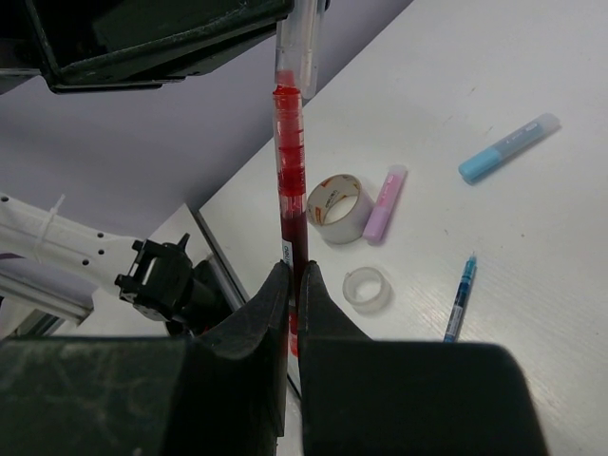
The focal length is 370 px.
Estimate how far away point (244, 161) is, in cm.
79.1
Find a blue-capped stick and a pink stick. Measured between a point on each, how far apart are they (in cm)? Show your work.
Blue-capped stick: at (508, 147), depth ≈ 42.5 cm
Pink stick: at (384, 201), depth ≈ 47.8 cm
Offset in the image plane ≈ 14.6 cm
Depth offset = 47.8 - 42.5 = 5.3 cm
Straight-line distance = √(offset in the image plane² + depth offset²) = √(14.6² + 5.3²) = 15.5 cm
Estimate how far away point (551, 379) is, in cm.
29.9
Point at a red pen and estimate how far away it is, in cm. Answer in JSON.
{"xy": [292, 171], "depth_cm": 12.6}
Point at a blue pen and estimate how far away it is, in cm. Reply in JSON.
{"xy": [460, 297], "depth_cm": 36.7}
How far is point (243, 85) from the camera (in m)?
0.716
